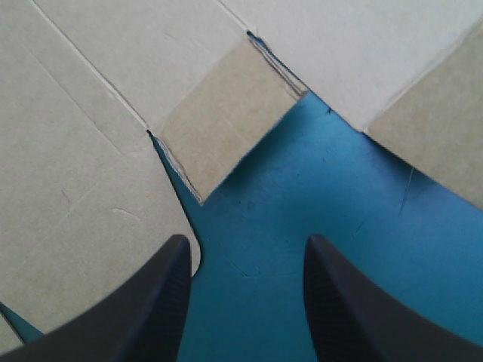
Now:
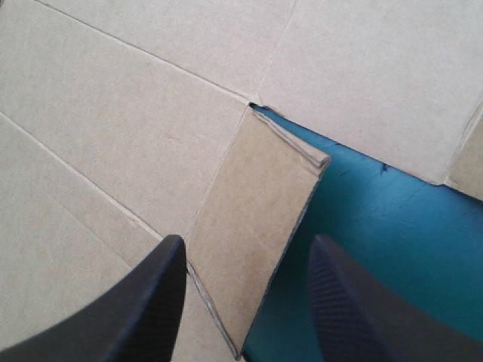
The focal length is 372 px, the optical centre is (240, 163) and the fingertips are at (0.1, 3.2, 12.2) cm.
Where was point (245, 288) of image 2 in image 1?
[217, 162]
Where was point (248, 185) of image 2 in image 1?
[233, 93]
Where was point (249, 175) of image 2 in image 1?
[236, 86]
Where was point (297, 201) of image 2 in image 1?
[276, 113]
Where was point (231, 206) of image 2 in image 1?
[213, 105]
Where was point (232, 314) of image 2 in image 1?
[201, 177]
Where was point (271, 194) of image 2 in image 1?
[254, 104]
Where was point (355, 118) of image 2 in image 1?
[322, 70]
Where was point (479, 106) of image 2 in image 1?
[403, 89]
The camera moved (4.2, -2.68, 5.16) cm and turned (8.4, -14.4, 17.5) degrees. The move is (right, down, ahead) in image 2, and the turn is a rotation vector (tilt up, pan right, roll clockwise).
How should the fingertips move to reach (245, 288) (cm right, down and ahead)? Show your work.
In image 1: (217, 162)
Lens distortion: small
Corrected for the turn = (217, 162) rotated by (-8.4, 14.4, -17.5) degrees = (320, 209)
Parallax in y = 209 - 288 = -79 px
Pixels from centre = 209 - 163 = 46 px
Depth = (focal length * move down - pixels from centre * move ahead) / parallax = (372 * (-2.68) - 46 * 5.16) / (-79) = (-996.96 - 237.36) / (-79) = -1234.32 / (-79) = 15.6 cm
Right of the camera = (x - centre x) * depth / focal length = (245 - 240) * 15.6 / 372 = 0.2 cm
Down from the camera = (y - centre y) * depth / focal length = (288 - 163) * 15.6 / 372 = 5.2 cm
From the fingertips = (right, down, depth) - fingertips = (0.2, 5.2, 15.6) - (0.1, 3.2, 12.2) = (0.1, 2.0, 3.4) cm
If I closed now, would that point be between the fingertips? no
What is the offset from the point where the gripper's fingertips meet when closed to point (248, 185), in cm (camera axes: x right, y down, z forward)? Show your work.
In image 1: (233, 93)
Lens distortion: small
Corrected for the turn = (233, 93) rotated by (-8.4, 14.4, -17.5) degrees = (313, 138)
Parallax in x = 313 - 248 = 65 px
Pixels from centre = 313 - 240 = 73 px
Depth = (focal length * move right - pixels from centre * move ahead) / parallax = (372 * 4.2 - 73 * 5.16) / 65 = (1562.4 - 376.68) / 65 = 1185.72 / 65 = 18.2 cm
Right of the camera = (x - centre x) * depth / focal length = (248 - 240) * 18.2 / 372 = 0.4 cm
Down from the camera = (y - centre y) * depth / focal length = (185 - 163) * 18.2 / 372 = 1.1 cm
From the fingertips = (right, down, depth) - fingertips = (0.4, 1.1, 18.2) - (0.1, 3.2, 12.2) = (0.3, -2.1, 6.0) cm
If I closed now, would that point be between the fingertips? no
